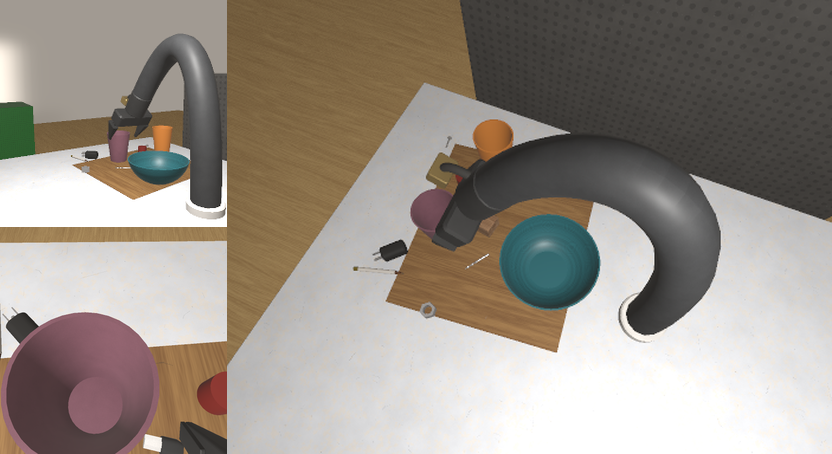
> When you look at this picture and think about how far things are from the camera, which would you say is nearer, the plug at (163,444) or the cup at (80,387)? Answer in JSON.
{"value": "plug"}
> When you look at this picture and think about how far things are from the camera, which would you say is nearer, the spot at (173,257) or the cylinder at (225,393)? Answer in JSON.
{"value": "cylinder at (225,393)"}
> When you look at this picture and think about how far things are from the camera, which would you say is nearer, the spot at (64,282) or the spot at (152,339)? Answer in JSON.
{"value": "spot at (152,339)"}
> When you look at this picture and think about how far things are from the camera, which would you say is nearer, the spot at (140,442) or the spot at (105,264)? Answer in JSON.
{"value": "spot at (140,442)"}
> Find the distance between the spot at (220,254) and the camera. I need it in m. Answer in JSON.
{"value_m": 0.291}
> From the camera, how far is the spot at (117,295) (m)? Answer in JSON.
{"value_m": 0.263}
